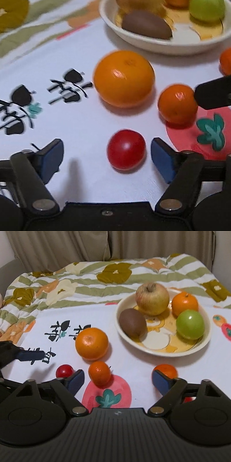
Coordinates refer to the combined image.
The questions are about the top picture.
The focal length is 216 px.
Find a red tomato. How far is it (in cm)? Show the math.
Location: (126, 149)
Endpoints: (116, 170), (136, 132)
Apparent span = √((136 − 116)² + (170 − 132)²) = 43 px
Physical span ≈ 3.5 cm
Depth = focal length × physical span / apparent span = 216 × 3.5 / 43 = 17.6 cm
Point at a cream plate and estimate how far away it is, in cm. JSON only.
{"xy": [206, 43], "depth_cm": 21.3}
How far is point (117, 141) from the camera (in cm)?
16.6
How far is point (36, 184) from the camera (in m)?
0.07
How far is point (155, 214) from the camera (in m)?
0.06
